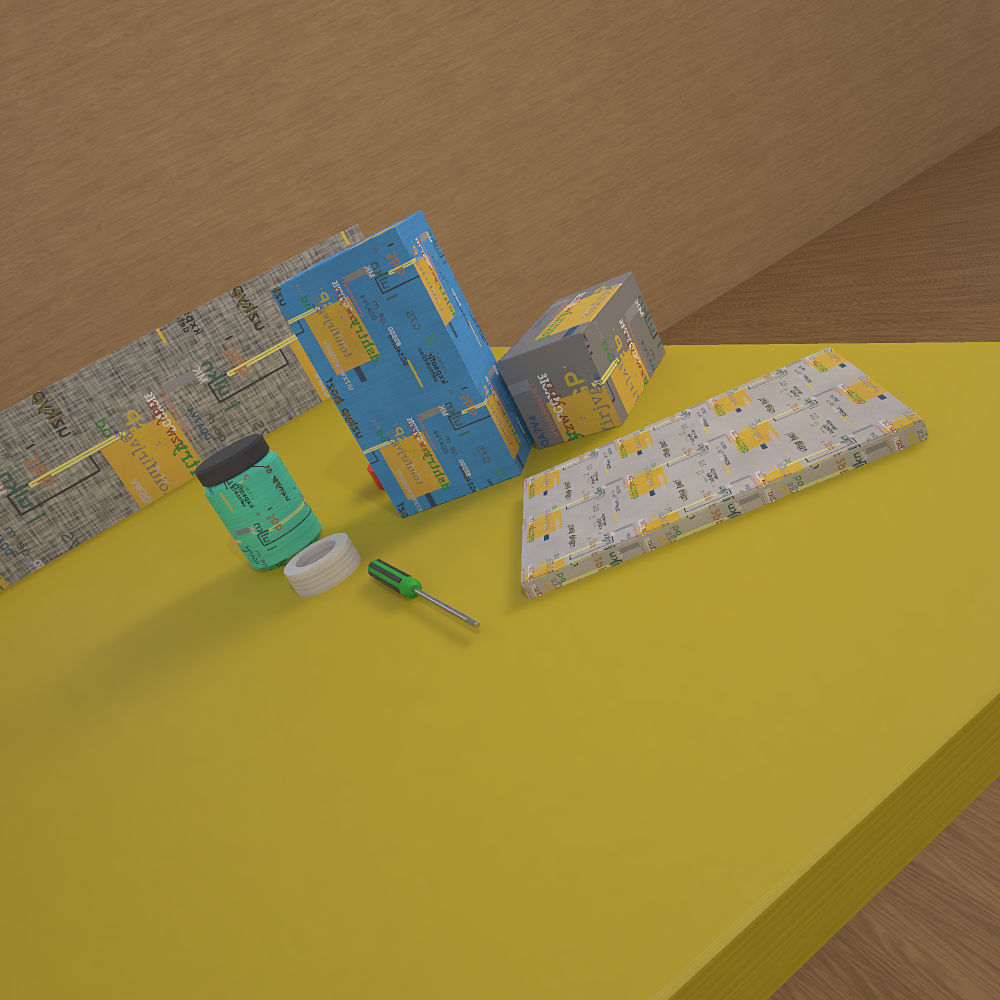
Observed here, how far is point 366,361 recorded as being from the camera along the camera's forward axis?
59.7 centimetres

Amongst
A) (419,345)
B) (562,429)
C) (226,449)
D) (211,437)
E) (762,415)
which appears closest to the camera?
(762,415)

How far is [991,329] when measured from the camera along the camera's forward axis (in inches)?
89.02

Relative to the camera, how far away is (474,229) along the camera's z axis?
3303 millimetres

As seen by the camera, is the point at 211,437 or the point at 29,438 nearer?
the point at 29,438

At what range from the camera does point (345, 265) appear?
22.37 inches

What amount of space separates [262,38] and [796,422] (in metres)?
3.041

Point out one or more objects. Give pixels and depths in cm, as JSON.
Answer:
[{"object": "screwdriver", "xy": [410, 587], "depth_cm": 50.8}]

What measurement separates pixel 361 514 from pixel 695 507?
34.7 cm

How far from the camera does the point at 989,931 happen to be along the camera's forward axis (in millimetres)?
965

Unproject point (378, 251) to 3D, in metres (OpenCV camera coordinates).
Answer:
(-0.078, -0.159, 0.560)

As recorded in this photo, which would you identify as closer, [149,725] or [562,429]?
[149,725]

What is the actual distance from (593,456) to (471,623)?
163mm

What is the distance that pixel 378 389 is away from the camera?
605mm

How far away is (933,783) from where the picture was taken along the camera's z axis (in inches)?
10.10

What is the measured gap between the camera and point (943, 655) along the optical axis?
28.3 centimetres

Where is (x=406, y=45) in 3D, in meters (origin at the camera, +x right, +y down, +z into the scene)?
(-0.331, -1.610, 3.091)

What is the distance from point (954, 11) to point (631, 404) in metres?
4.334
